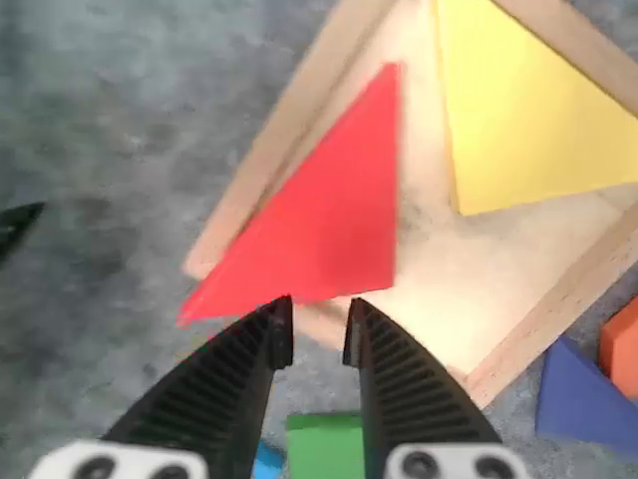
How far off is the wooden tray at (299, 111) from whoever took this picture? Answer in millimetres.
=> About 136 millimetres
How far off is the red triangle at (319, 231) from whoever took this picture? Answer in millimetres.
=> About 151 millimetres
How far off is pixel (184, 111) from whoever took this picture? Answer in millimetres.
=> About 145 millimetres
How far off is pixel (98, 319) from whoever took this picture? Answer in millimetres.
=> About 178 millimetres
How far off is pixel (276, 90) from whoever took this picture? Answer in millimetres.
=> About 141 millimetres
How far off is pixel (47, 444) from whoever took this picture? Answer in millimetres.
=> About 207 millimetres
